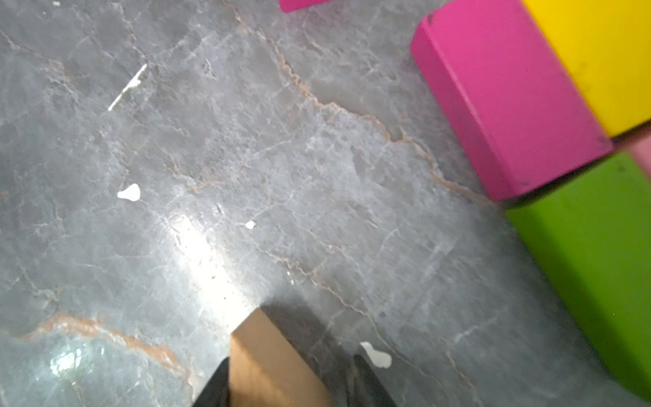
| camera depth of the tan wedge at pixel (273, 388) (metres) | 0.072 |
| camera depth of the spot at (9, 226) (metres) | 0.110 |
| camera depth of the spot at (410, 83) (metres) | 0.107 |
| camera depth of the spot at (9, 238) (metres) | 0.109 |
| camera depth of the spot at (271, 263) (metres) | 0.103 |
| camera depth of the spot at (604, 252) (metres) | 0.085 |
